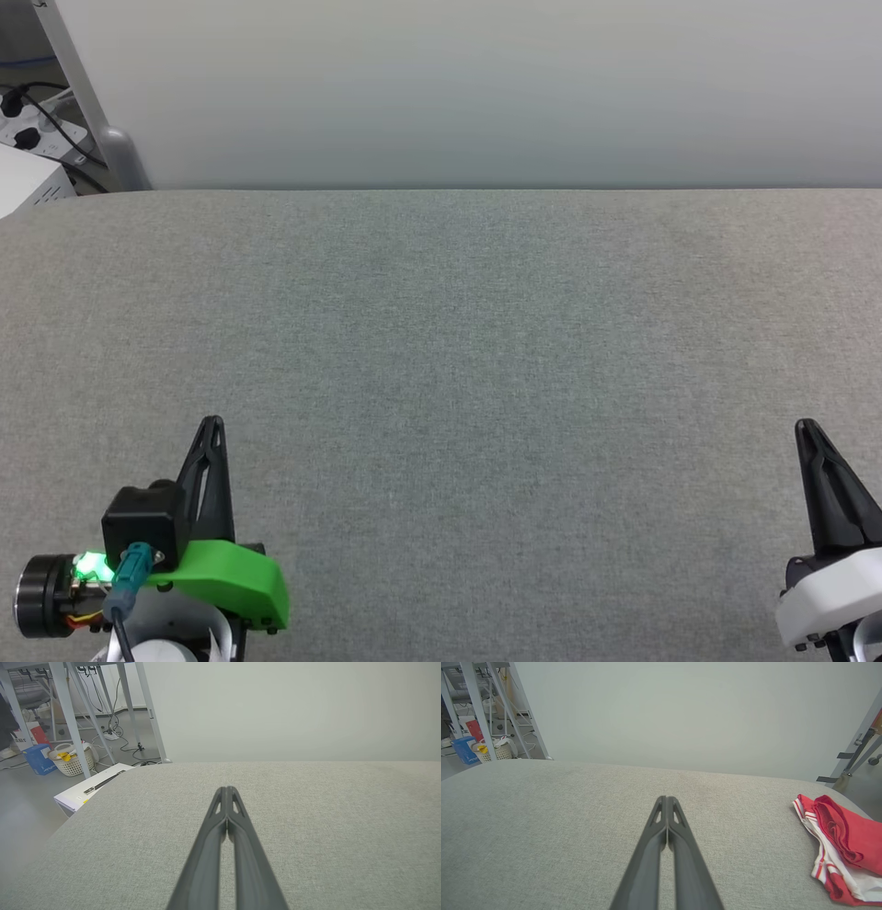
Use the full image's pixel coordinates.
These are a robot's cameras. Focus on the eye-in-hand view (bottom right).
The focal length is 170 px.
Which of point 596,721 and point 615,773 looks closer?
point 615,773

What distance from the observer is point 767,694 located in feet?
1.49

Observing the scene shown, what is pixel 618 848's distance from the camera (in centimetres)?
23.5

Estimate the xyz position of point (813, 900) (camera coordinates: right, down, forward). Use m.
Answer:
(0.173, 0.130, 0.181)

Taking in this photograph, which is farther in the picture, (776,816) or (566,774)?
(566,774)

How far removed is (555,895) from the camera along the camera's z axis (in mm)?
186

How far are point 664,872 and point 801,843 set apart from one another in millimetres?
205

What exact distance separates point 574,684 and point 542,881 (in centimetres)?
55.8

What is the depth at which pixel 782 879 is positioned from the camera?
0.20 m

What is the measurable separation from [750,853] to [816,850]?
0.330 feet

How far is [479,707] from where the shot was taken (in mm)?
852

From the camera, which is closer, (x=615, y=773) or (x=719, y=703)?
(x=615, y=773)

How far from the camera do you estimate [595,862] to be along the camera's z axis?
218 millimetres

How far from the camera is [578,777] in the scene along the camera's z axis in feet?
1.28

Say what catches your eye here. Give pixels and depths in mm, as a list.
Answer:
- garment (836, 841): 218 mm

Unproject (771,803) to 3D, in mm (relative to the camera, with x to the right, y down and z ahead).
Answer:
(210, 36, 319)

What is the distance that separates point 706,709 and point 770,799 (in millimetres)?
310

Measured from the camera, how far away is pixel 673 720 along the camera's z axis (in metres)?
0.53
